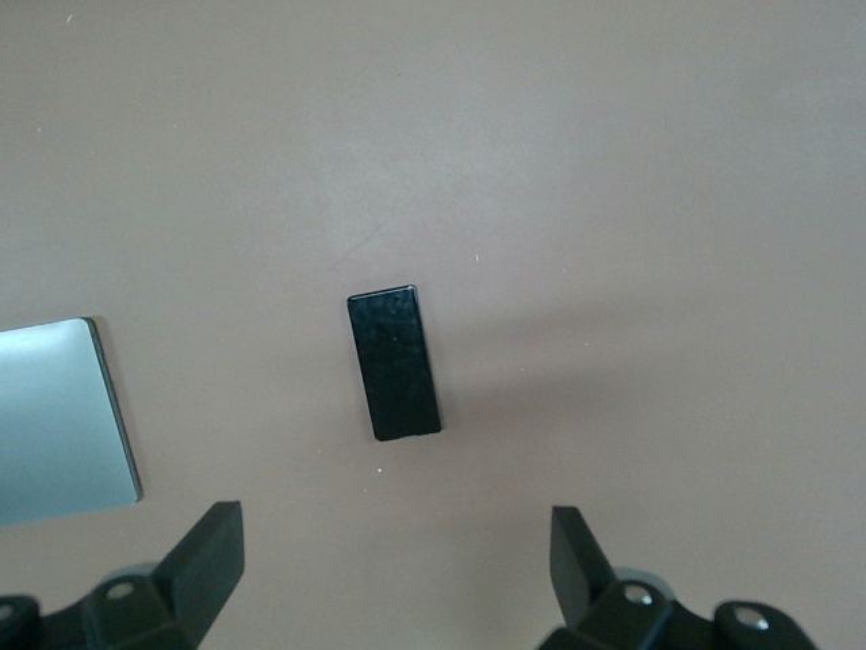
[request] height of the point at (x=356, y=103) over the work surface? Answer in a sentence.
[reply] Its height is 0.0 centimeters.
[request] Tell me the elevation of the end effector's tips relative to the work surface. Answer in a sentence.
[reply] The tips are 39.0 centimeters up.
